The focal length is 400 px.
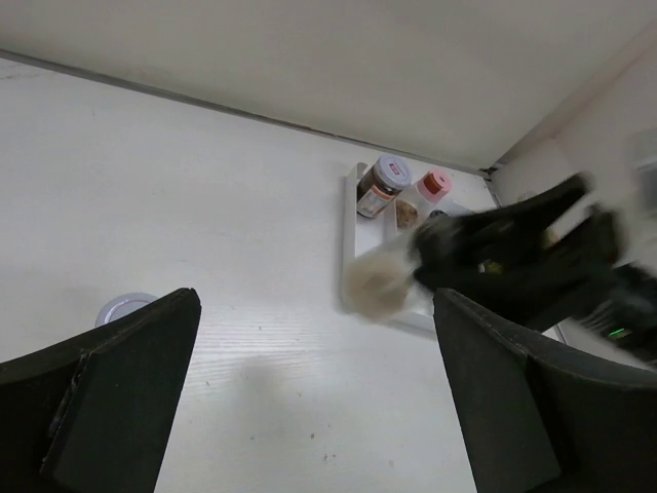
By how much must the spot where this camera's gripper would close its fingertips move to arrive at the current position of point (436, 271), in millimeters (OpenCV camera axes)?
(83, -2, 143)

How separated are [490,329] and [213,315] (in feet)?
1.318

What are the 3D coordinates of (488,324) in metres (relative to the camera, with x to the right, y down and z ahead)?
(0.041, 0.019, 0.105)

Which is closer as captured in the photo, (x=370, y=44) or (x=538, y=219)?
(x=538, y=219)

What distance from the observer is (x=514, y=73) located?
73.2 centimetres

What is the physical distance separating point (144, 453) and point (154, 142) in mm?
516

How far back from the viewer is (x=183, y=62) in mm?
582

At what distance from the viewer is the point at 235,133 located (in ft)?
2.045

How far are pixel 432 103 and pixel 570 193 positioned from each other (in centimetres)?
52.2

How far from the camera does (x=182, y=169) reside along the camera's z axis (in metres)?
0.540

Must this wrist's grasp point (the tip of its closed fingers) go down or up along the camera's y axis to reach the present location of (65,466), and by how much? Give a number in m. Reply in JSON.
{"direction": "down", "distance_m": 0.024}

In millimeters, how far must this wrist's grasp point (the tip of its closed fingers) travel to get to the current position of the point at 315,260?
425

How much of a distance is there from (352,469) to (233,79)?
0.570m

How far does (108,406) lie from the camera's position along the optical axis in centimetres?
8.9

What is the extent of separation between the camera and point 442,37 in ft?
2.084

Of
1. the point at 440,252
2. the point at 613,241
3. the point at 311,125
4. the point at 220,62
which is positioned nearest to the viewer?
the point at 613,241

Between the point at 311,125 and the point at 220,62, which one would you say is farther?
the point at 311,125

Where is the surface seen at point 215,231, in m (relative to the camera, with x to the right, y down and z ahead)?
(-0.150, -0.027, 0.517)

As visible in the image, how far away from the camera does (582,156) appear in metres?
0.838

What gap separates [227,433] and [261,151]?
41.1cm

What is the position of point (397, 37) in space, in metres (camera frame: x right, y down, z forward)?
(0.103, -0.334, 0.620)

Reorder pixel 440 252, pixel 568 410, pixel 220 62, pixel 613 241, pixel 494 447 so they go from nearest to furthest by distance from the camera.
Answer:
pixel 568 410
pixel 494 447
pixel 613 241
pixel 440 252
pixel 220 62

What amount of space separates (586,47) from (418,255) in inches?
26.83

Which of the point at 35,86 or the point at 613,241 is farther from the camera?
the point at 35,86

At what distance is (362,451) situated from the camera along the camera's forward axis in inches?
18.18

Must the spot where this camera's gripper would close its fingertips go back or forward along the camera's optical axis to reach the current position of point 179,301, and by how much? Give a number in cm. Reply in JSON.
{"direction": "back", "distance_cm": 1.8}

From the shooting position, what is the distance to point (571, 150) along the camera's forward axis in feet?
2.827
